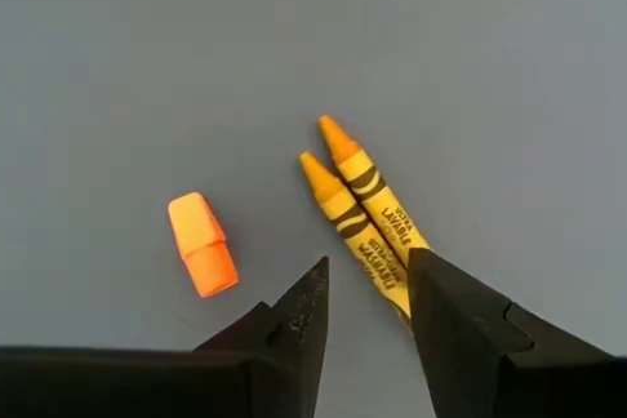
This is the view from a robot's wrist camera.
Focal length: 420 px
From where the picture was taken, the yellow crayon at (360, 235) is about 11 centimetres away.
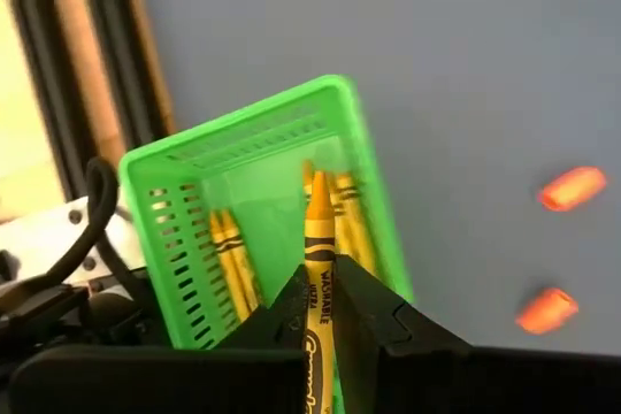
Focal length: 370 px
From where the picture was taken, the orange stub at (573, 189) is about 17 centimetres away.
